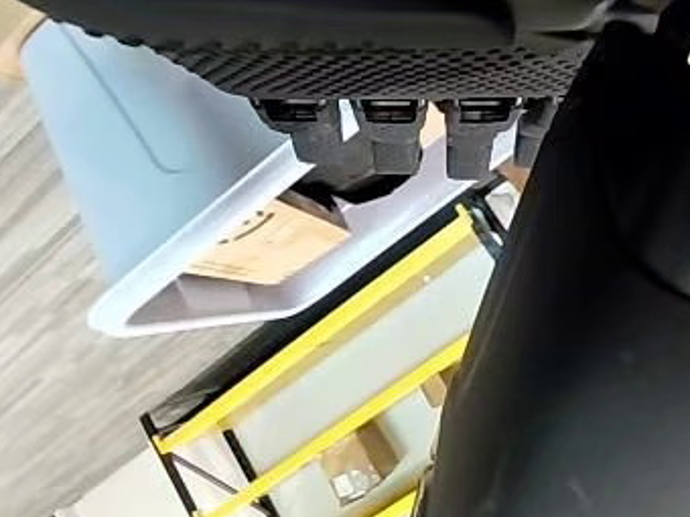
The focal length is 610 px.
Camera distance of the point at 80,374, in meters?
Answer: Approximately 2.05 meters
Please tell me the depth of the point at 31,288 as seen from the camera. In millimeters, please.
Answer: Approximately 1468 millimeters
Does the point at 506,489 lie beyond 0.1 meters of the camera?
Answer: No
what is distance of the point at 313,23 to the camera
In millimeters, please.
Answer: Approximately 66 millimeters
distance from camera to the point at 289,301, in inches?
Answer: Approximately 37 inches
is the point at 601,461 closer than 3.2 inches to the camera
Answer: Yes
